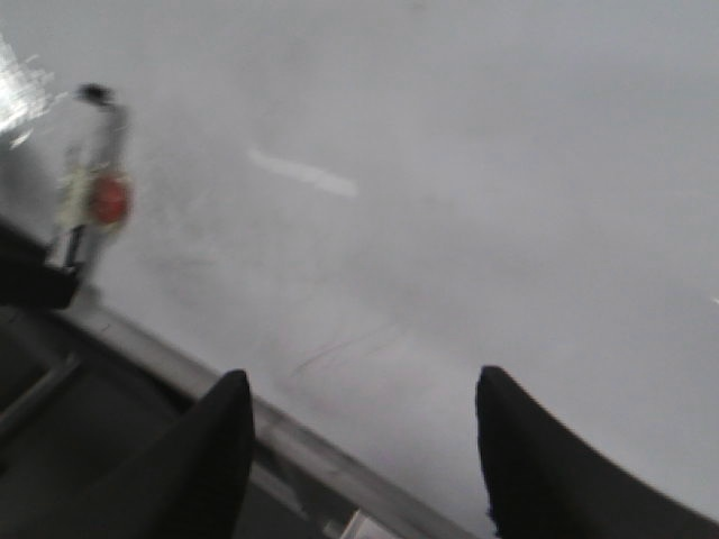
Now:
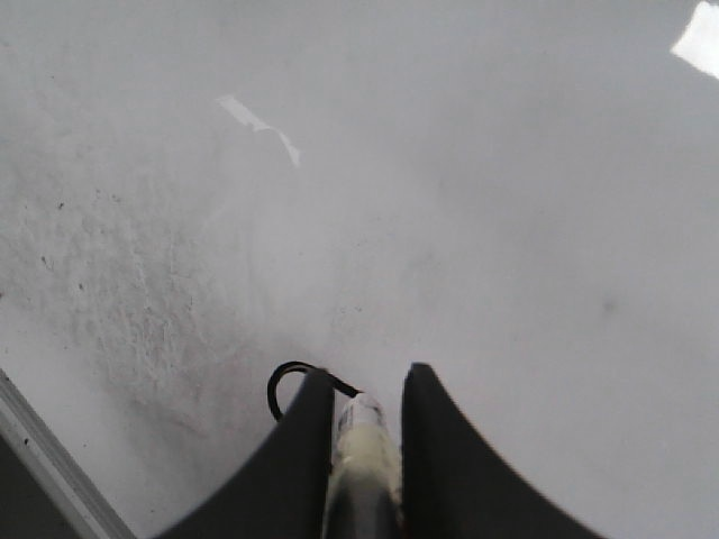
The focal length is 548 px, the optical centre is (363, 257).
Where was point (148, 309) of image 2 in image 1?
[145, 189]
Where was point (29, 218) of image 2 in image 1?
[54, 169]
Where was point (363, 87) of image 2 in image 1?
out of view
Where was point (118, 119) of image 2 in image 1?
[83, 63]
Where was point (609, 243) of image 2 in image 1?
out of view
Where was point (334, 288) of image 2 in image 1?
[254, 100]
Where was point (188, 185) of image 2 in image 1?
[139, 83]
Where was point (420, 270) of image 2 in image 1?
[304, 50]
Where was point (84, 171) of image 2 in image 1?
[75, 114]
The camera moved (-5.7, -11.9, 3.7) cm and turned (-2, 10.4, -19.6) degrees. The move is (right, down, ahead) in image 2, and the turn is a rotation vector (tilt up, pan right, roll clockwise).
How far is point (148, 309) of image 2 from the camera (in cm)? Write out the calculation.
Same point in image 1: (145, 189)
Lens distortion: small
Without the rotation = (145, 189) rotated by (2, -10.4, 19.6) degrees = (63, 69)
Parallax in y = 69 - 309 = -240 px
Pixels from centre = 69 - 257 = -188 px
Depth = (focal length · move down - pixels from centre · move ahead) / parallax = (548 · (-11.9) - (-188) · 3.7) / (-240) = (-6521.2 - (-695.6)) / (-240) = -5825.6 / (-240) = 24.3 cm
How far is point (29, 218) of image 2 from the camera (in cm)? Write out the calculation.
Same point in image 1: (54, 169)
Lens distortion: small
Without the rotation = (54, 169) rotated by (2, -10.4, 19.6) degrees = (-35, 6)
Parallax in y = 6 - 218 = -212 px
Pixels from centre = 6 - 257 = -251 px
Depth = (focal length · move down - pixels from centre · move ahead) / parallax = (548 · (-11.9) - (-251) · 3.7) / (-212) = (-6521.2 - (-928.7)) / (-212) = -5592.5 / (-212) = 26.4 cm
